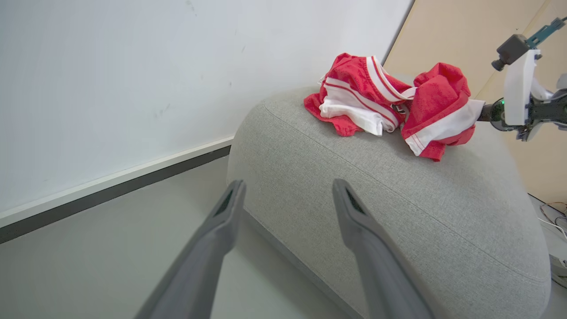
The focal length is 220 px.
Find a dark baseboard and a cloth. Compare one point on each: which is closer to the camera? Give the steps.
Dark baseboard: at (65, 211), depth ≈ 44.0 cm
Cloth: at (365, 101), depth ≈ 33.9 cm
Comparison: 33.9 < 44.0
Closer to the camera: cloth
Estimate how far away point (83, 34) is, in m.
0.319
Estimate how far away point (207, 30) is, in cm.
46.7
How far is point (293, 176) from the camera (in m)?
0.355
